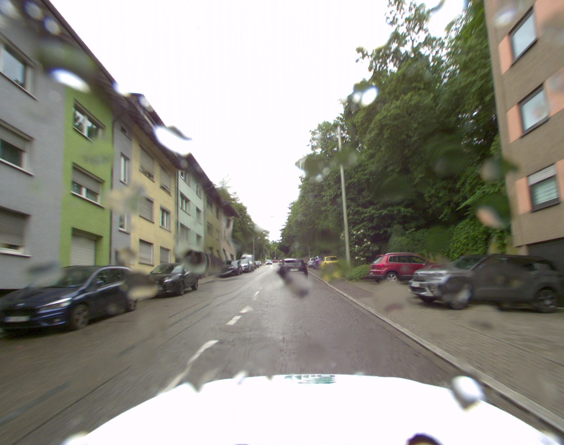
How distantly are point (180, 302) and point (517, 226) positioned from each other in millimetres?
13008

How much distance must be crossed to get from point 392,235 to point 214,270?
2307 cm

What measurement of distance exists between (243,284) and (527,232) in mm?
15133

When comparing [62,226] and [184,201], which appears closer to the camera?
[62,226]

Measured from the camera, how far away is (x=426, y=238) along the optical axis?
19.3 metres

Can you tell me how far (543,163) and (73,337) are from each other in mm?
14209

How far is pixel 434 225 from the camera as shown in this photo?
21966 mm

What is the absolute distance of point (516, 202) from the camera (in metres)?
11.0

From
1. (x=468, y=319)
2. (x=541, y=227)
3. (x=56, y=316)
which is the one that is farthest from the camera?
(x=541, y=227)

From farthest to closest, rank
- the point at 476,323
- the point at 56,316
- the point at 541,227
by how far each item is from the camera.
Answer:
the point at 541,227 > the point at 56,316 > the point at 476,323

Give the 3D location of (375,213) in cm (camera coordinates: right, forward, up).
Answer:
(607, 1999, 49)

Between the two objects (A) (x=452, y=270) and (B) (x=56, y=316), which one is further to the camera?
(A) (x=452, y=270)

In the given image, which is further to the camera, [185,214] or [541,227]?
[185,214]

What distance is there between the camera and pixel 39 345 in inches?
266

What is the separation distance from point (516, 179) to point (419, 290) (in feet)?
20.6

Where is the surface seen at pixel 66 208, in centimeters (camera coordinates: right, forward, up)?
(-824, 1293, 44)

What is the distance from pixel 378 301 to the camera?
10055mm

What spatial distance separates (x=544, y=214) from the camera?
975 cm

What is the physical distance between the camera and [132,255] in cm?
1797

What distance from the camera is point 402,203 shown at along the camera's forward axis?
21.5 meters

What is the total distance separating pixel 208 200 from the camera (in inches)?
1457

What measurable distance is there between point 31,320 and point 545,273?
523 inches

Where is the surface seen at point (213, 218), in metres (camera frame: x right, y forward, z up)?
(-7.91, 38.00, 0.34)
